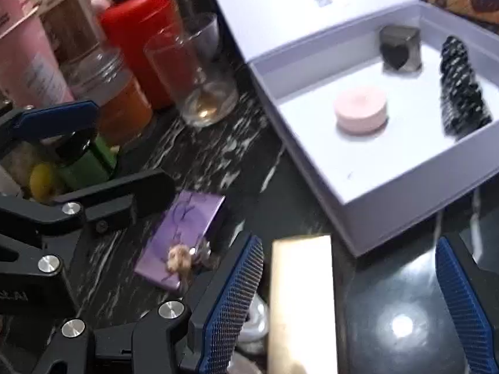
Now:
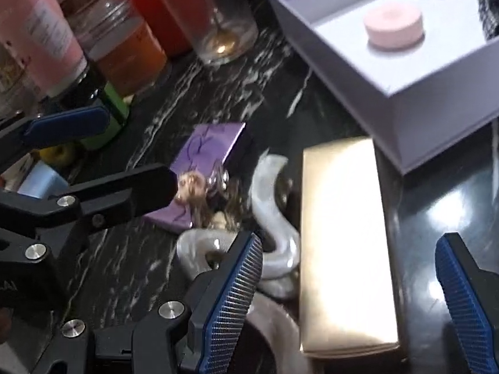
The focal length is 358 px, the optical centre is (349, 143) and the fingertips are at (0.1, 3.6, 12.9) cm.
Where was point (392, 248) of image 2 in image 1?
[341, 323]
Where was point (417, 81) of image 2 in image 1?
[369, 191]
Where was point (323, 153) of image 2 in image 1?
[289, 246]
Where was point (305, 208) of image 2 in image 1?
[274, 291]
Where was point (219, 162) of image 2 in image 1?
[202, 234]
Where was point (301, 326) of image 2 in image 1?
out of view
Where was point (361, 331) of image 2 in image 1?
out of view
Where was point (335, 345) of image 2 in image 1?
out of view
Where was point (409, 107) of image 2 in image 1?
[363, 208]
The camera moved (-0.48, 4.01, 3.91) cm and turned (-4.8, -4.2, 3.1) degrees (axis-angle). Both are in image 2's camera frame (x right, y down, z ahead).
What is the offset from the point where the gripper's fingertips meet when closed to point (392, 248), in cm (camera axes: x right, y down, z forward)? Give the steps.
Same point in image 1: (341, 323)
Lens distortion: too large to triangulate
Depth ≈ 18.0 cm
Right of the camera ≈ 2.2 cm
Down from the camera ≈ 5.5 cm
Offset = (right, down, depth) - fingertips = (2.2, 5.5, 18.0) - (0.1, 3.6, 12.9) = (2.1, 1.9, 5.1) cm
Between the fingers? no
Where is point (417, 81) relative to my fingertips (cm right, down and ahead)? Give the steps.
Same point in image 1: (369, 191)
Lens distortion: small
Without the rotation = (369, 191) rotated by (4.8, 4.2, -3.1) degrees = (397, 159)
Disparity in y = 159 - 81 = 78 px
Pixels from centre = 159 - 143 = 16 px
Depth = (focal length * move down - pixels from centre * move ahead) / disparity = (358 * 4.01 - 16 * 3.91) / 78 = (1435.58 - 62.56) / 78 = 1373.02 / 78 = 17.6 cm
Right of the camera = (x - centre x) * depth / focal length = (417 - 349) * 17.6 / 358 = 3.3 cm
Down from the camera = (y - centre y) * depth / focal length = (81 - 143) * 17.6 / 358 = -3.0 cm
Offset = (right, down, depth) - fingertips = (3.3, -3.0, 17.6) - (0.1, 3.6, 12.9) = (3.2, -6.6, 4.7) cm
Between the fingers? no
